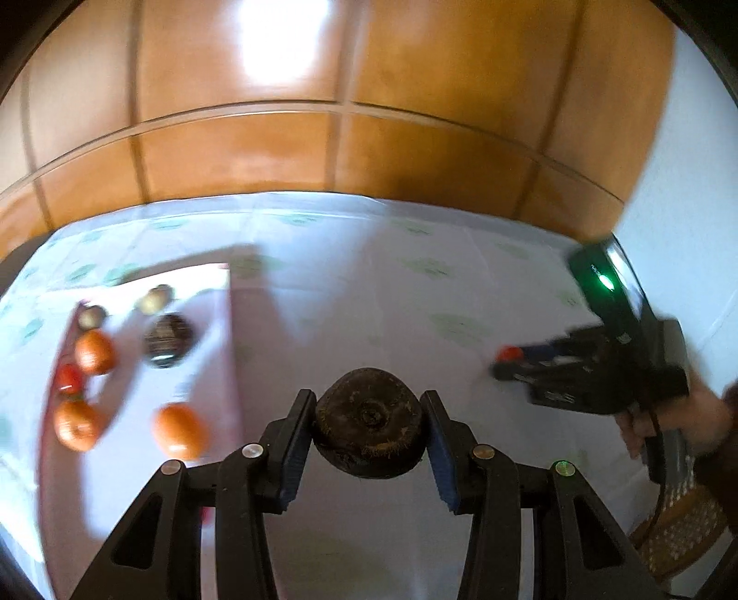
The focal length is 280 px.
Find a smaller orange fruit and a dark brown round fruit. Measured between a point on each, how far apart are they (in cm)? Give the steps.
Smaller orange fruit: pixel (180, 434), depth ≈ 13.1 cm
Dark brown round fruit: pixel (370, 432), depth ≈ 9.2 cm
Gap across the image ≈ 11.5 cm
Depth gap = 13.1 - 9.2 = 3.9 cm
Total distance = √(gap across the image² + depth gap²) = √(11.5² + 3.9²) = 12.1 cm
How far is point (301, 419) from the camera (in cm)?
9.2
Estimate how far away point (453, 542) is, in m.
0.137
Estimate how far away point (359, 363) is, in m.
0.228
